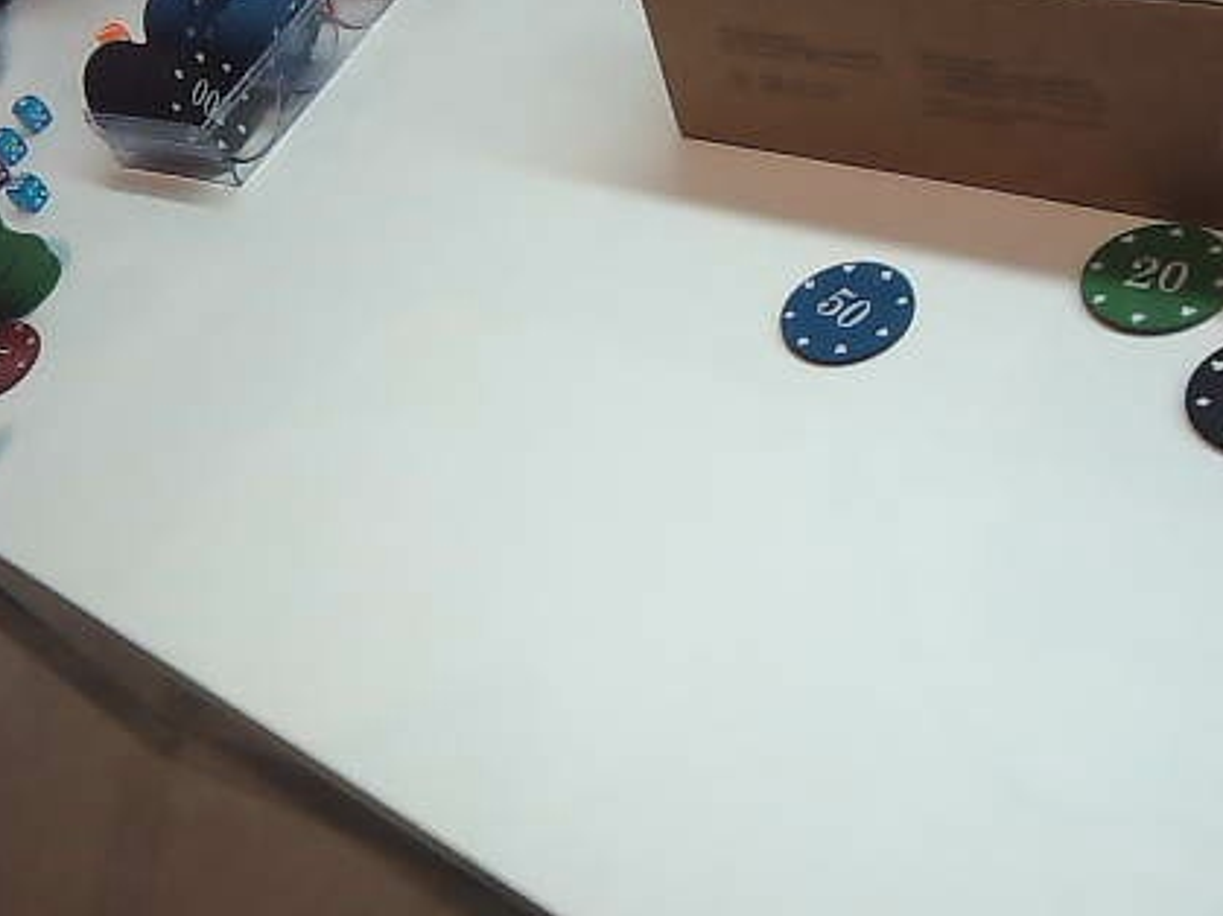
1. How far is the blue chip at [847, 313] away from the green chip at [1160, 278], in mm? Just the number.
83
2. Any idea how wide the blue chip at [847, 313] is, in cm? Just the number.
3.9
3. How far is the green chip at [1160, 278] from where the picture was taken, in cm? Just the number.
35.6
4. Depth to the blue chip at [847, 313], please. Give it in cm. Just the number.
38.4
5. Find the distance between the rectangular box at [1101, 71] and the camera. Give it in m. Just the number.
0.344
